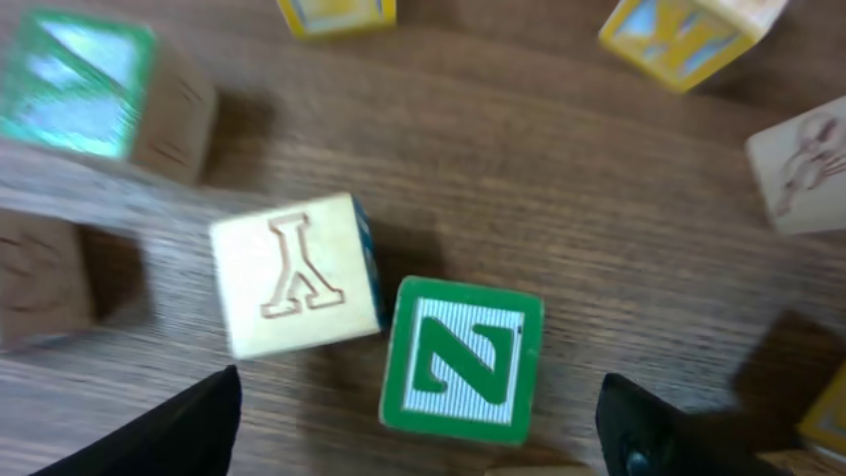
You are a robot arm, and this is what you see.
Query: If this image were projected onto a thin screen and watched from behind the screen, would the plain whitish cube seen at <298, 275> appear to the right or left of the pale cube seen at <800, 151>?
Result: right
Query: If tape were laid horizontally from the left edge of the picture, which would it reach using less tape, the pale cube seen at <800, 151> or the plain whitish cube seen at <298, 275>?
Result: the plain whitish cube
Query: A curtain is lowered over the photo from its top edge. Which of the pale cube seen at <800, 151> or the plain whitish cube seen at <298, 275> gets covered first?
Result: the pale cube
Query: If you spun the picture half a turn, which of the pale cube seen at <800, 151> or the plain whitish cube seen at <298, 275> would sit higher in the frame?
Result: the plain whitish cube
